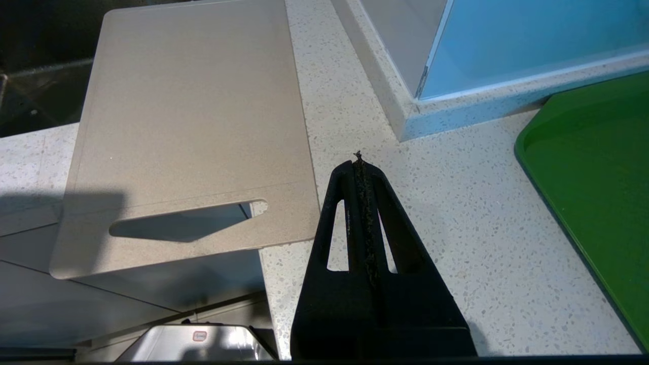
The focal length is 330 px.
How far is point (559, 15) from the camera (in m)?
0.280
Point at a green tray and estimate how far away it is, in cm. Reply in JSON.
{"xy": [582, 142], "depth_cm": 37.2}
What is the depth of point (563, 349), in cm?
25.7
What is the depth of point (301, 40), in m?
0.430
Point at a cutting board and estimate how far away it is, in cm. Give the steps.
Pixel: (192, 142)
Edge pixels: (74, 147), (301, 110)
Span in pixels = √((301 − 74)² + (147 − 110)²) = 230 px
Actual span ≈ 24.5 cm
Distance from the camera = focal length × actual span ÷ span in pixels = 330 × 24.5 ÷ 230 = 35.2 cm
